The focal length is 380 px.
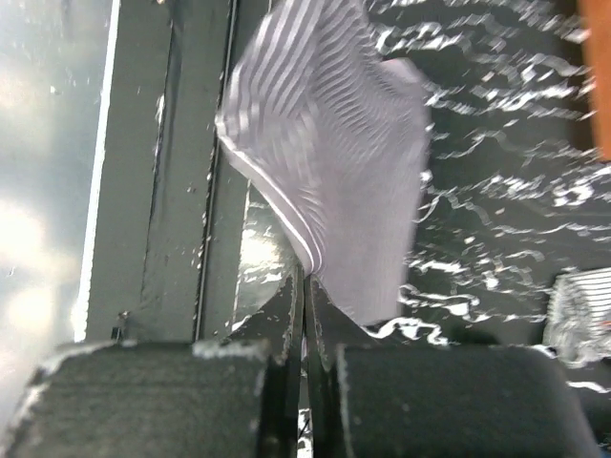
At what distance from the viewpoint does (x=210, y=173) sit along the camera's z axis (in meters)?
0.415

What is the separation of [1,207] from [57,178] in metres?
0.068

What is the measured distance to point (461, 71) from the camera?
0.425 m

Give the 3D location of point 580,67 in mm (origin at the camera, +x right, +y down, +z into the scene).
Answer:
(316, -193, 430)

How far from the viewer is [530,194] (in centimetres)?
42.9

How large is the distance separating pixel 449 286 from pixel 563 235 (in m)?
0.148

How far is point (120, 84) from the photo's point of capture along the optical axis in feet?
1.332

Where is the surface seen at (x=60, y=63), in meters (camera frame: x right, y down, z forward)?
(-0.272, -0.186, 0.405)

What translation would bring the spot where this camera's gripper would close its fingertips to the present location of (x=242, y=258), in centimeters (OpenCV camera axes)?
(-7.2, 0.8, 26.7)

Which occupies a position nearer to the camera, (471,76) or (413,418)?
(413,418)

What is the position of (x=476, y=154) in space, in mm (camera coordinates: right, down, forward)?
(192, -91, 426)

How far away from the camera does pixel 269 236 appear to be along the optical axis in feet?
1.370

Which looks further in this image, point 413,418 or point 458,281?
point 458,281

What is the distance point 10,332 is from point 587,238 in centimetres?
66.0

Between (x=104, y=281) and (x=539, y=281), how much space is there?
0.491 meters

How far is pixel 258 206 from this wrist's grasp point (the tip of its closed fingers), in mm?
278

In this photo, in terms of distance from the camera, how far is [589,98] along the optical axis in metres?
0.431

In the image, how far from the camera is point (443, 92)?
42.5 cm

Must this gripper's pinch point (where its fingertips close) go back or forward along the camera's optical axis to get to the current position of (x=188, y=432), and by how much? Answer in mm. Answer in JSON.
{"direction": "back", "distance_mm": 113}

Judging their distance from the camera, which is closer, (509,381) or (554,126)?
(509,381)

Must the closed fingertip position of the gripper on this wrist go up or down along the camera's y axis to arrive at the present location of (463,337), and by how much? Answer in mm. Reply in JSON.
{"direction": "down", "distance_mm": 100}

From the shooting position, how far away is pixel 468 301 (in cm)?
42.6

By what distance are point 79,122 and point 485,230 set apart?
46.9 centimetres

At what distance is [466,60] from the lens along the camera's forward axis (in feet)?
1.396

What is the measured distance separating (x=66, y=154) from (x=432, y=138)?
1.337 feet
